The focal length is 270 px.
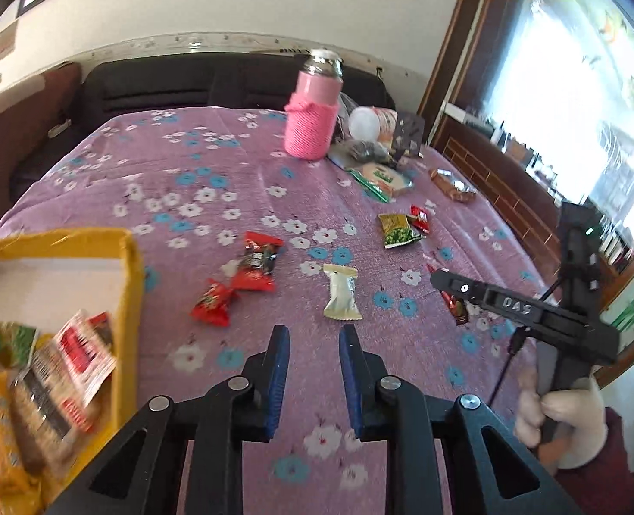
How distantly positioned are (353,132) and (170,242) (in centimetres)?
45.7

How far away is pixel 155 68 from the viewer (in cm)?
92.5

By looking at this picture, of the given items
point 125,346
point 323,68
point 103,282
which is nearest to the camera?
point 125,346

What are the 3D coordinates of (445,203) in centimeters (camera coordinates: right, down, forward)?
(22.8, -9.7, 42.7)

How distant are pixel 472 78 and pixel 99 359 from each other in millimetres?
1719

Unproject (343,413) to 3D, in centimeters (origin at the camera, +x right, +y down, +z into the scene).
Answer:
(1.9, 11.0, 16.5)

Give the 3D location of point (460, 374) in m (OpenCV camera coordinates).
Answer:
(0.136, 0.109, 0.206)

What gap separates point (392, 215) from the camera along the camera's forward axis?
331mm

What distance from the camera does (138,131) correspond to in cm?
39.7

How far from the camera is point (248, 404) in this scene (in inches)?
2.68

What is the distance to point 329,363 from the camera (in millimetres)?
192

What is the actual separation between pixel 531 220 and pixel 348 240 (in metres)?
0.919

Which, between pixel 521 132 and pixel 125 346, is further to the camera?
pixel 521 132

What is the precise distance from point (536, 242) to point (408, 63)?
140.2 centimetres

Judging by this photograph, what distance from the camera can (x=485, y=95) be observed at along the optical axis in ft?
3.571

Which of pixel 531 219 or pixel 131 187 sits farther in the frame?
pixel 531 219

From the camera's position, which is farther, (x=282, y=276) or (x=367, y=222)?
(x=367, y=222)

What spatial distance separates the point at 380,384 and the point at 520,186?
112.1 centimetres

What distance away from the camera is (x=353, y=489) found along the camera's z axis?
124mm

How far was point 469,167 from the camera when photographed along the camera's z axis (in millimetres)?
1068

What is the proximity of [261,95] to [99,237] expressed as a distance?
4.261 ft

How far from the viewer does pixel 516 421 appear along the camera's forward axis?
0.171m

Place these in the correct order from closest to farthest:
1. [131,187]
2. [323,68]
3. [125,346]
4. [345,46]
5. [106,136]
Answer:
1. [125,346]
2. [131,187]
3. [323,68]
4. [106,136]
5. [345,46]
